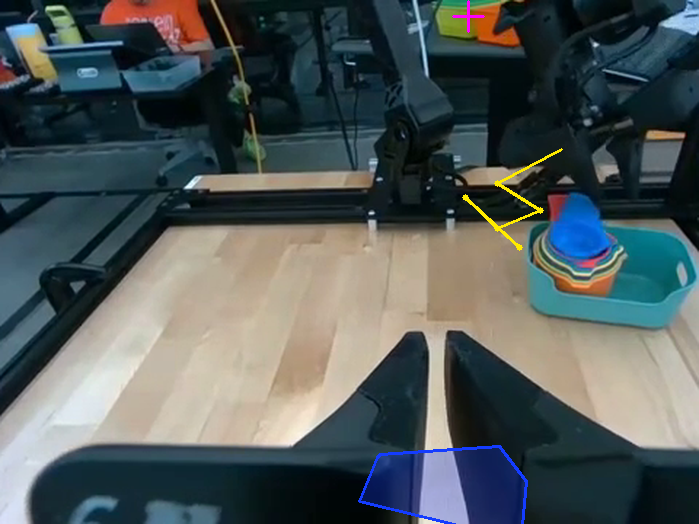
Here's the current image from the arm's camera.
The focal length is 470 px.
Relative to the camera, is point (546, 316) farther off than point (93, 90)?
No

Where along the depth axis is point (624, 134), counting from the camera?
0.41 m or so.

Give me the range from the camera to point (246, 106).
Maybe 2.70 m.

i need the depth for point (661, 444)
0.34 m.

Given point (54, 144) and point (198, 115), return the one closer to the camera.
Looks like point (198, 115).

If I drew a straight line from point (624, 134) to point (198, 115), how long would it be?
It's about 2.43 m.

